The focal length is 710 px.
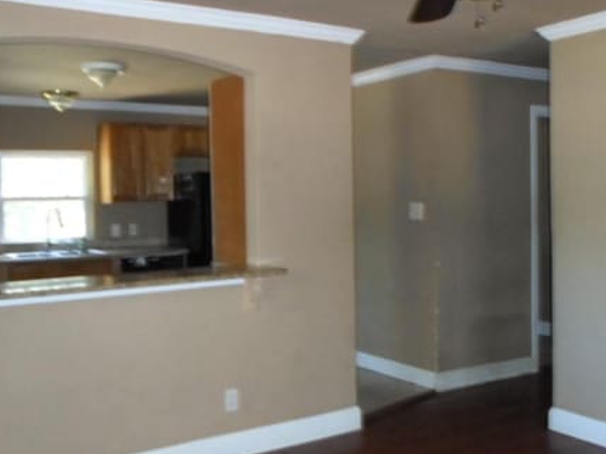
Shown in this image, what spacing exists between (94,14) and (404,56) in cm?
234

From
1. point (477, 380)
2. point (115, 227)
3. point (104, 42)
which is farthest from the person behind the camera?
point (115, 227)

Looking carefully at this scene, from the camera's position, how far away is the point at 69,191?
21.4ft

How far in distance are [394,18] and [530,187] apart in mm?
2271

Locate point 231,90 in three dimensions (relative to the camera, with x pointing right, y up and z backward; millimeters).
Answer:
(-408, 774, -3983)

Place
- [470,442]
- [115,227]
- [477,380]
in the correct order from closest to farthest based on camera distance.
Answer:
1. [470,442]
2. [477,380]
3. [115,227]

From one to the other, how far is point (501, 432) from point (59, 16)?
3.30 m

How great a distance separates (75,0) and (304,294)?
1.94 meters

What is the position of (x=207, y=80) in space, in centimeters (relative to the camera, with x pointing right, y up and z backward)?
(-75, 114, -547)

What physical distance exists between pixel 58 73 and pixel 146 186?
5.71 ft

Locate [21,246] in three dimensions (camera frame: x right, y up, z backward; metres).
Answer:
(-2.54, -0.18, -6.24)

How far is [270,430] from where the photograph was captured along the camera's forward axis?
3.86 meters

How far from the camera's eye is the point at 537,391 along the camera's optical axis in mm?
5033

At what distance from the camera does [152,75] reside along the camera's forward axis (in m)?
5.18

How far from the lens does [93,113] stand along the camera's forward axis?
6.58 m

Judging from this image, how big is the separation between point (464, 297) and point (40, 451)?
10.4 ft

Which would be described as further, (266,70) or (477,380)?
(477,380)

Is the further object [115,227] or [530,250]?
[115,227]

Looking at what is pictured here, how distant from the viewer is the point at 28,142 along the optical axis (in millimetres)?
6262

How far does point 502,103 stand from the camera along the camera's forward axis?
5.28 meters

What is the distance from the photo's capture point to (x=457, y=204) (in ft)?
16.8

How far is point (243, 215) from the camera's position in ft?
12.8
